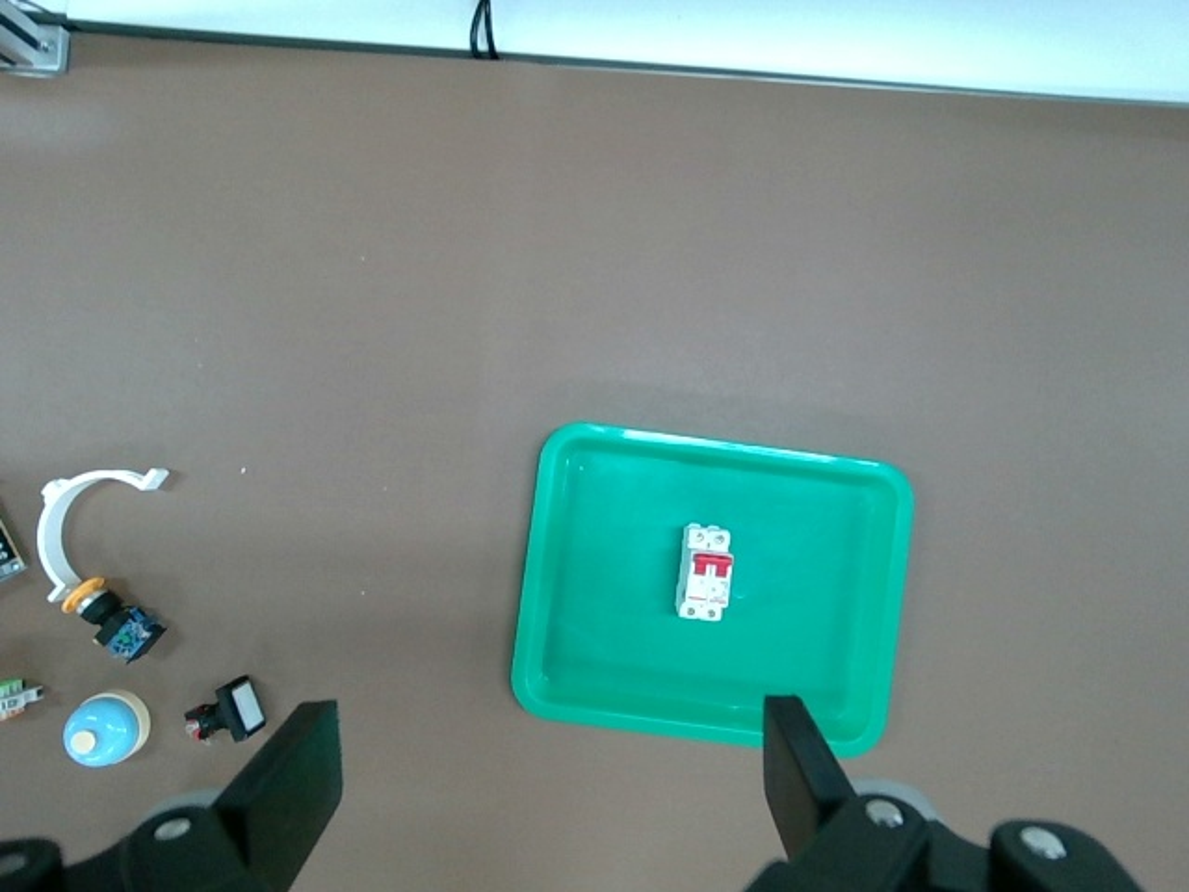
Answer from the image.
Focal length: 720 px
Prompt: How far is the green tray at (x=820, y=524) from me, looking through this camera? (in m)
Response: about 0.656 m

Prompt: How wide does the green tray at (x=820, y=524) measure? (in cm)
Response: about 33.1 cm

